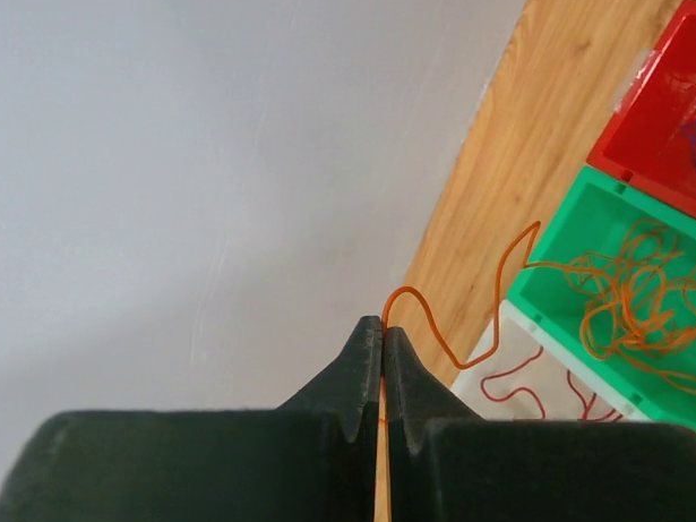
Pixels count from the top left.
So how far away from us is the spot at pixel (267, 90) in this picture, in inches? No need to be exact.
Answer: 16 inches.
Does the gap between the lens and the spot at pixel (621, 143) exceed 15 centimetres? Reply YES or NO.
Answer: YES.
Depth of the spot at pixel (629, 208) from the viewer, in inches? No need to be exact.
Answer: 15 inches.
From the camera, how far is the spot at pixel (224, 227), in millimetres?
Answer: 446 millimetres.
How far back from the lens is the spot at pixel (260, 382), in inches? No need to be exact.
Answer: 22 inches.
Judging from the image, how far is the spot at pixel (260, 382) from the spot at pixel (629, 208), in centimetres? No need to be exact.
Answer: 41 centimetres.
